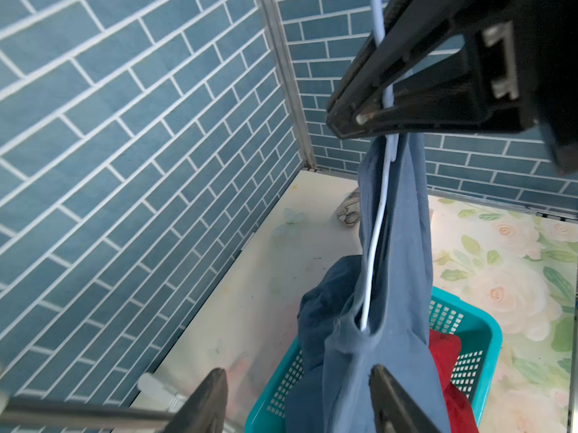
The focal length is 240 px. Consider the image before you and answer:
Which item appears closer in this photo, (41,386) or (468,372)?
(468,372)

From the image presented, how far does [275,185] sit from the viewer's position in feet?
2.665

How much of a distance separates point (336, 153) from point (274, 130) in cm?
20.6

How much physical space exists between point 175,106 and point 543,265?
790mm

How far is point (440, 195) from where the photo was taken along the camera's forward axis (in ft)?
2.160

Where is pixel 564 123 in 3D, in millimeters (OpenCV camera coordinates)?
(85, -27, 73)

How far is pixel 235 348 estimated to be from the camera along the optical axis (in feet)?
1.774

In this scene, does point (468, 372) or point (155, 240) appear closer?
point (468, 372)

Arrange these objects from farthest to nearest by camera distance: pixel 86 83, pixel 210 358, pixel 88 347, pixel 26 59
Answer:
pixel 210 358
pixel 88 347
pixel 86 83
pixel 26 59

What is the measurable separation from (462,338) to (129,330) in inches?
25.02

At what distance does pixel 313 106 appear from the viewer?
2.328 ft

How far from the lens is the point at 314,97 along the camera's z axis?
0.689 m

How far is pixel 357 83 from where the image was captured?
0.348 feet

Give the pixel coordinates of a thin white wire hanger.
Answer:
(375,240)

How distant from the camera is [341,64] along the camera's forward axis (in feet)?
1.940

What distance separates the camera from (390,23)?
97 mm

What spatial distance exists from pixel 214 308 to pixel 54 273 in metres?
0.322

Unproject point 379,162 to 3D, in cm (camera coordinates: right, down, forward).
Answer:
(5.2, -2.9, 13.9)
